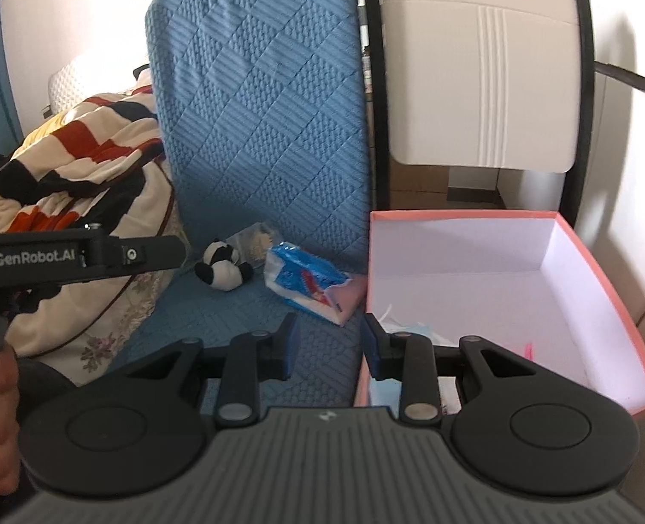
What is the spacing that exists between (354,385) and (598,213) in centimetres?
56.9

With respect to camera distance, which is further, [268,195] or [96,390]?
[268,195]

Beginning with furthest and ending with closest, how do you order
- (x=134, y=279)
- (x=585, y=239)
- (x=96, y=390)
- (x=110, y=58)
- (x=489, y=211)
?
(x=110, y=58) > (x=585, y=239) > (x=134, y=279) > (x=489, y=211) > (x=96, y=390)

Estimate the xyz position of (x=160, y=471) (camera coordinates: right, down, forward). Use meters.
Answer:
(-0.027, 0.035, 0.039)

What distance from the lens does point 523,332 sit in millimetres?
366

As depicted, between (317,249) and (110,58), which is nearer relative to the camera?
(317,249)

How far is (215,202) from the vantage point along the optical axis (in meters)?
0.533

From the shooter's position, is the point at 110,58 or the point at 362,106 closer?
the point at 362,106

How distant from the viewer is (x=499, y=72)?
31.0cm

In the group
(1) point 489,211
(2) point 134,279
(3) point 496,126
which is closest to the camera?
(3) point 496,126

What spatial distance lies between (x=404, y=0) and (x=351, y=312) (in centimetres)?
43.0

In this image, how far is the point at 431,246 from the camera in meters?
0.450

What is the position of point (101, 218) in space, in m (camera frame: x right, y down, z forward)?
(-0.364, -0.065, 0.423)

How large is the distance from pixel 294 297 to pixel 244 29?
402 millimetres

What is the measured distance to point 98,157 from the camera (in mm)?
542

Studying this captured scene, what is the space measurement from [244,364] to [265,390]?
0.311m

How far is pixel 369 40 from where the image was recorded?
1.060ft

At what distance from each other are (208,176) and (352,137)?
257 millimetres

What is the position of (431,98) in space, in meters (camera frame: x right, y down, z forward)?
(0.142, -0.212, 0.354)

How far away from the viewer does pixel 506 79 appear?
31.2cm

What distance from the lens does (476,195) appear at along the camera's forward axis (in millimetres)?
1264

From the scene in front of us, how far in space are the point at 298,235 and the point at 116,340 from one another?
0.357 meters

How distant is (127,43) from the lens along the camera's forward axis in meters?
1.030
